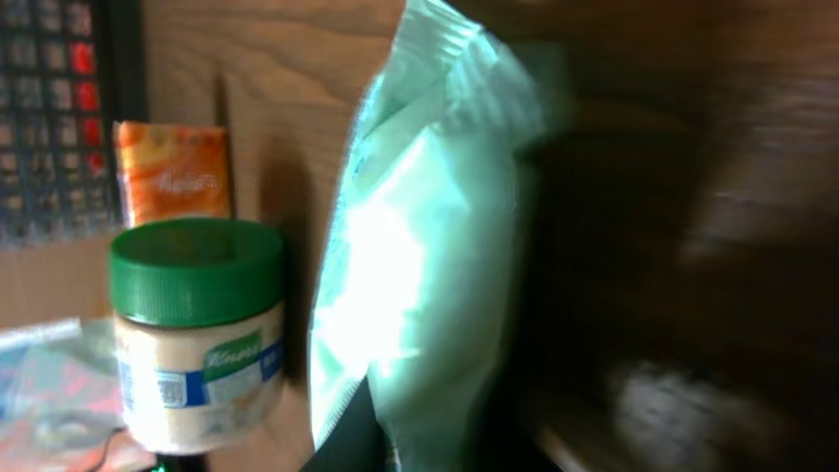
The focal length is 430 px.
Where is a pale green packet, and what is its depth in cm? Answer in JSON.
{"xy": [464, 102], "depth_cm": 7.6}
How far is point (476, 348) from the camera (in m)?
0.07
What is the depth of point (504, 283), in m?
0.07
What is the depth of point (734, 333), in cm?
6.0
